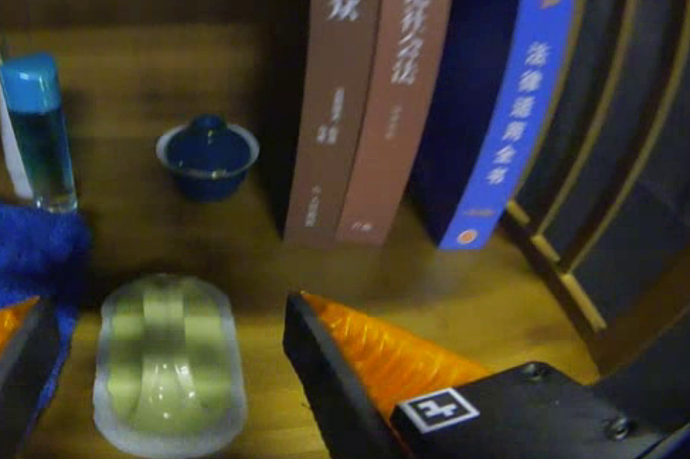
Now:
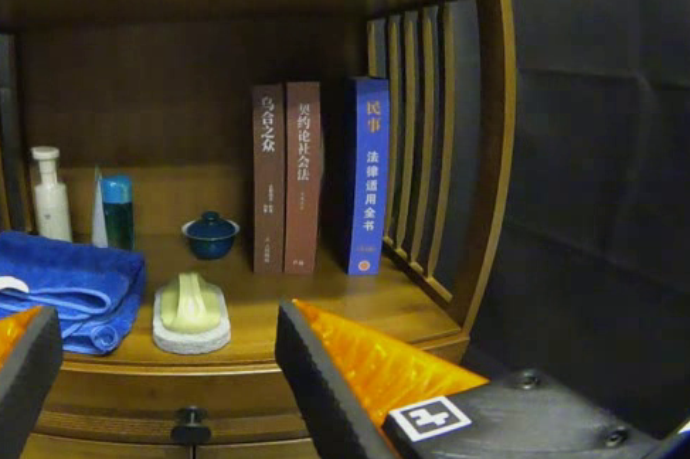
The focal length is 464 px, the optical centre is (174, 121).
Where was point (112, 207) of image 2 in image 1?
[25, 119]
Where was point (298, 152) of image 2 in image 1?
[400, 25]
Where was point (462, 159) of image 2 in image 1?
hidden
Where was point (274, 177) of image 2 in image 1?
[348, 74]
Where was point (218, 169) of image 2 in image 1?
[228, 32]
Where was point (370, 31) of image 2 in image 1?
out of view
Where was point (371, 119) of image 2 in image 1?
out of view
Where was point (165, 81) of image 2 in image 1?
out of view
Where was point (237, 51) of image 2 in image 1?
out of view
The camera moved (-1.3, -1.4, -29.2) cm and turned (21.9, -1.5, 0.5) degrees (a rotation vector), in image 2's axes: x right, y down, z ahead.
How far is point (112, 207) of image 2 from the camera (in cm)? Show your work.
In image 1: (25, 119)
Lens distortion: too large to triangulate
Depth ≈ 57.2 cm
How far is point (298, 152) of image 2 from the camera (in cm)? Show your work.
In image 1: (400, 25)
Lens distortion: too large to triangulate
Depth ≈ 51.6 cm
